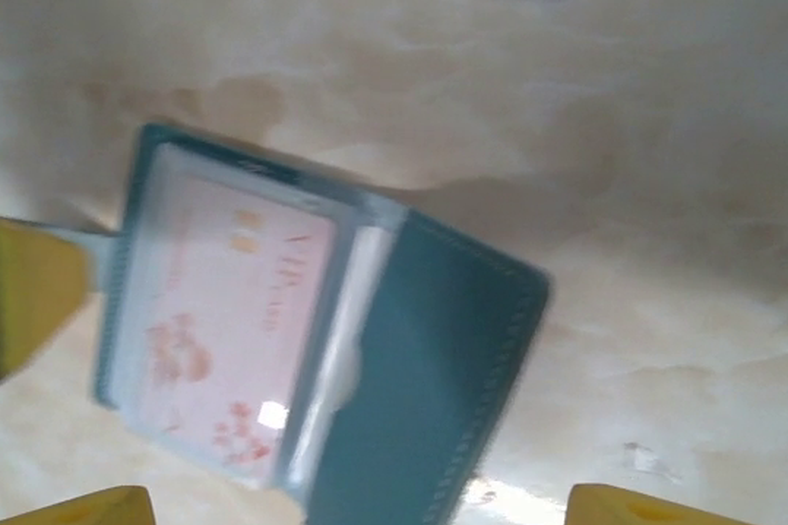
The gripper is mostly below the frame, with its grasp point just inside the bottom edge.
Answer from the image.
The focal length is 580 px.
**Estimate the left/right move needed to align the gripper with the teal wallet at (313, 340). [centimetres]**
Left 1.3 centimetres.

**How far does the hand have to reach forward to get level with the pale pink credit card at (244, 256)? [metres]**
0.093 metres.

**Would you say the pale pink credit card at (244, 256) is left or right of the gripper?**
Left.

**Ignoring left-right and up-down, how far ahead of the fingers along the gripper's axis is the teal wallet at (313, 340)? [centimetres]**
8.2 centimetres.

